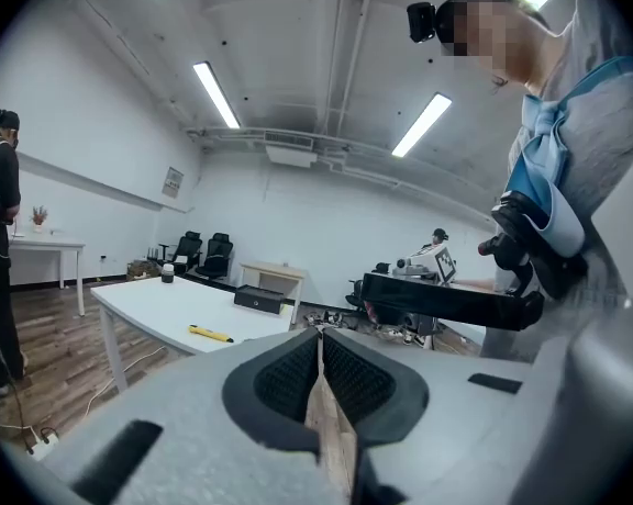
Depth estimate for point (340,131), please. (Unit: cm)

Roughly 270.1 centimeters.

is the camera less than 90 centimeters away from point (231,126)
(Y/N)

N.

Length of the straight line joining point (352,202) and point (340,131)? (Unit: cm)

Roughly 146.3 centimeters.

